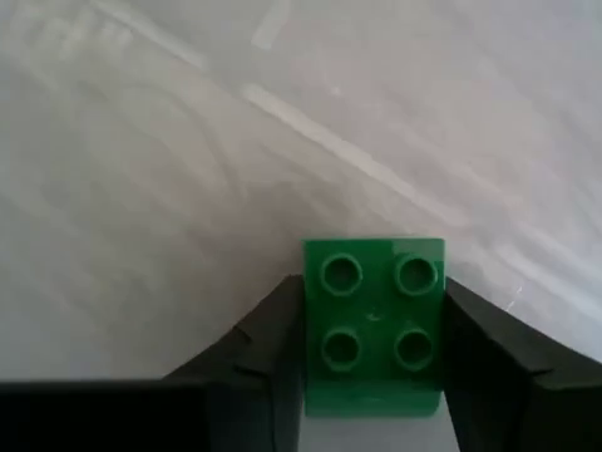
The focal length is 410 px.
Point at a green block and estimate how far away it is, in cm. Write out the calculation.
Position in the image: (374, 278)
Edge pixels: (374, 239), (374, 414)
Span in pixels = 414 − 239 = 175 px
True span ≈ 4.0 cm
Depth = focal length × true span / span in pixels = 410 × 4.0 / 175 = 9.4 cm
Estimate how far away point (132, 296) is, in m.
0.103
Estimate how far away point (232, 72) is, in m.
0.106
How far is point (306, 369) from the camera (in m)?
0.086
